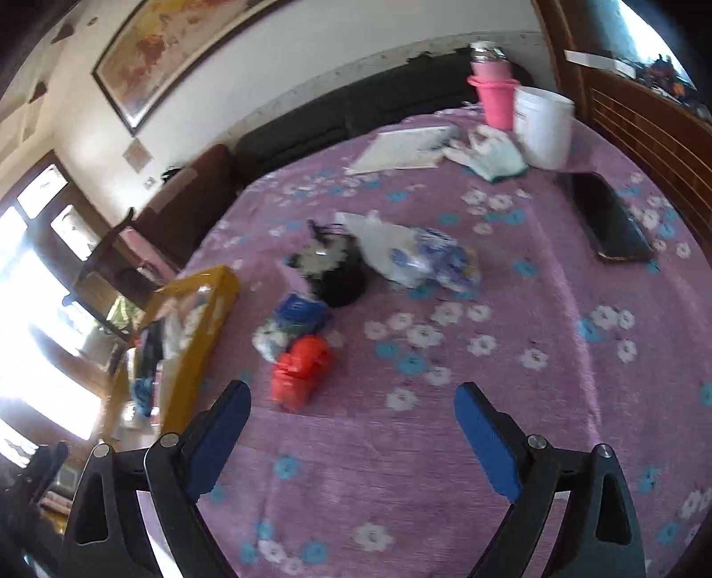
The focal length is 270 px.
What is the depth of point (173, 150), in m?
1.64
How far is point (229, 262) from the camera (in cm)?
47.0
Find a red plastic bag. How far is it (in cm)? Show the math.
Location: (300, 368)
Edge pixels: (277, 402), (322, 338)
Size in pixels = √((322 − 277)² + (402 − 338)²) = 78 px
Real size ≈ 6.6 cm
Distance = focal length × real size ÷ size in pixels = 270 × 6.6 ÷ 78 = 22.8 cm
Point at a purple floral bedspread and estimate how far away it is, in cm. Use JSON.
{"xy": [372, 482], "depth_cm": 16.4}
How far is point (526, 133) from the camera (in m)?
0.25
